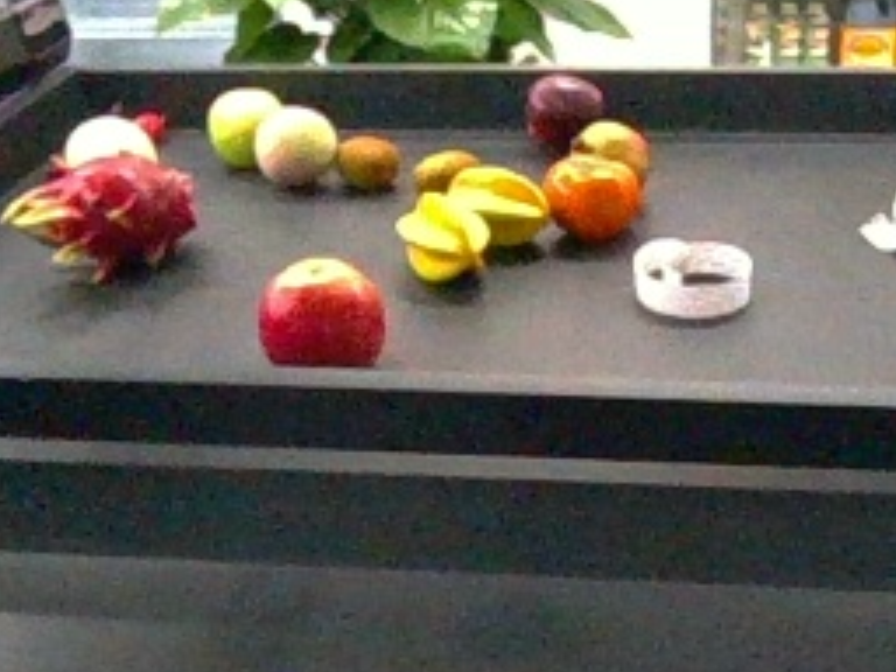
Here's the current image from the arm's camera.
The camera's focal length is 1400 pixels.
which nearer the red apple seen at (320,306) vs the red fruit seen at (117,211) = The red apple
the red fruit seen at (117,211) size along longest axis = 140 millimeters
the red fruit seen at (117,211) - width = 91 millimeters
